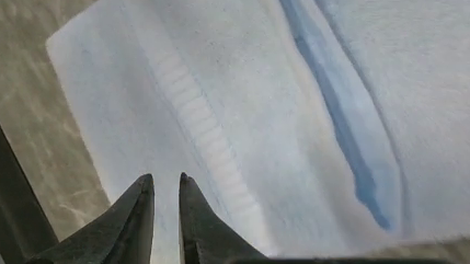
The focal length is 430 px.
Looking at this frame, should the TCP go left to align with the blue towel seen at (311,52)? Write 1 for yes and 0 for no.
0
Depth estimate for the blue towel seen at (311,52), please.
18.4 centimetres.
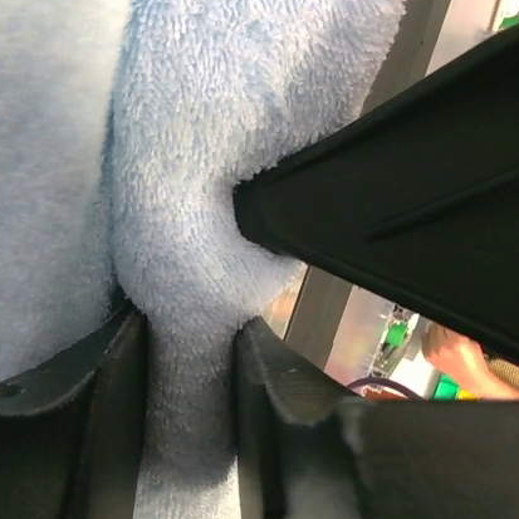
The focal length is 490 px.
Looking at this frame, should the TCP go left to align with the towel seen at (255,48)? Write 1 for yes and 0 for no.
0
Depth estimate for the towel seen at (255,48), please.
10.9 centimetres.
